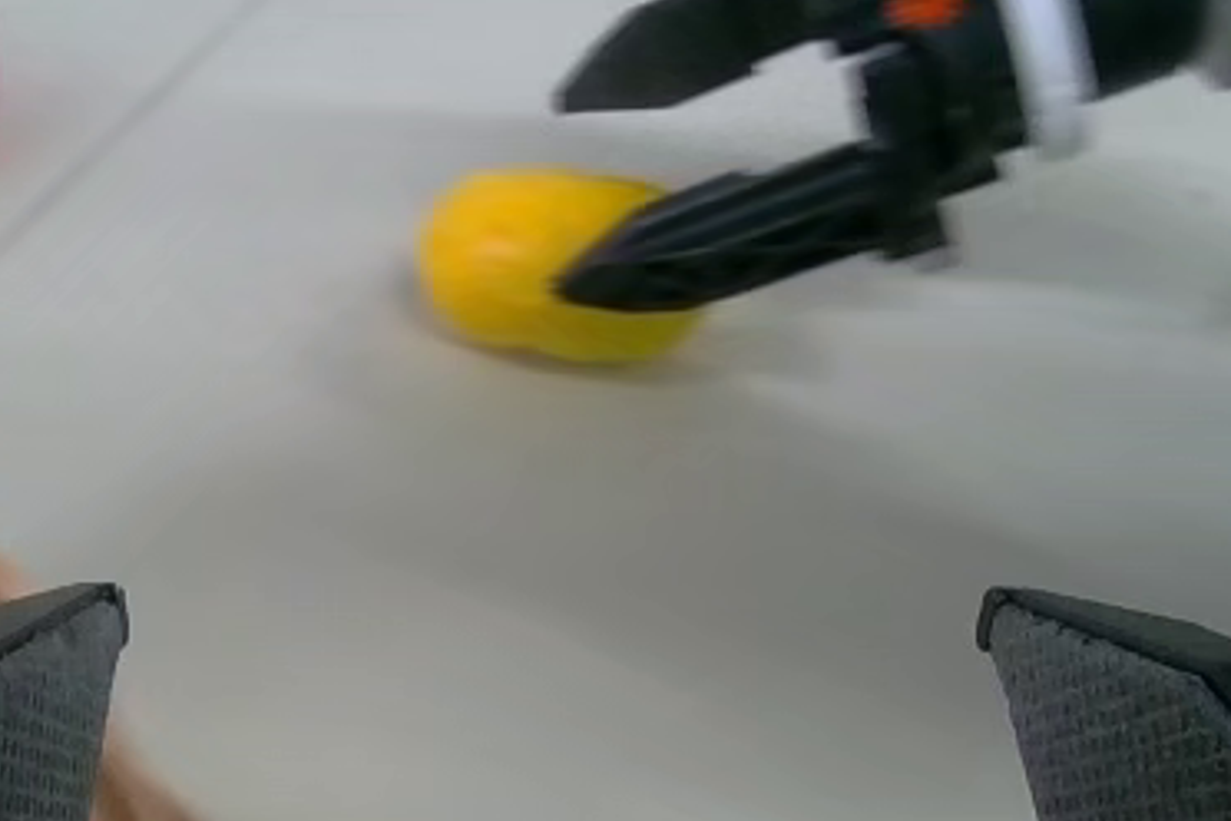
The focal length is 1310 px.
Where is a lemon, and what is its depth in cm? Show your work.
Position in the image: (504, 233)
Endpoints: (559, 170), (559, 359)
Size in the image = 359 - 170 = 189 px
True size ≈ 4.7 cm
Distance = focal length · true size / size in the image = 1310 · 4.7 / 189 = 32.6 cm
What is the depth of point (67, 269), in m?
0.37
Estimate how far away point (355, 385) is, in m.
0.33
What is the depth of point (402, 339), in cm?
34.6
